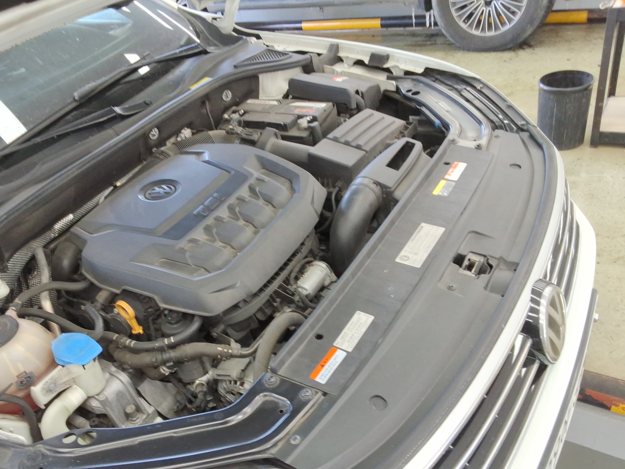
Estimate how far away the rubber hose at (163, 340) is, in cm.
116.2
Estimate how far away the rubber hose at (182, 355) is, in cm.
115.8
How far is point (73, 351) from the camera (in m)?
0.894
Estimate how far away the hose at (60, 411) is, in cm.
93.1
